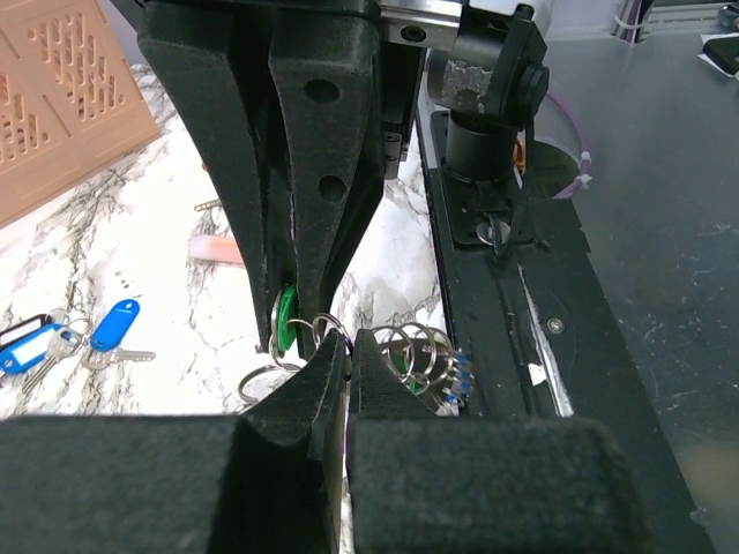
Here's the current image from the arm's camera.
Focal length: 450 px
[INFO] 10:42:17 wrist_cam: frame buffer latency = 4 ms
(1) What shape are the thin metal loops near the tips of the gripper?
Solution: They are round rings.
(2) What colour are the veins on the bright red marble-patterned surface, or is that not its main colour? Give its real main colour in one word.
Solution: White
(3) Which one is closer up, the green key at (285, 320) or the spot at pixel (120, 143)?
Solution: the green key at (285, 320)
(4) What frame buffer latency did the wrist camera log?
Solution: 4 ms
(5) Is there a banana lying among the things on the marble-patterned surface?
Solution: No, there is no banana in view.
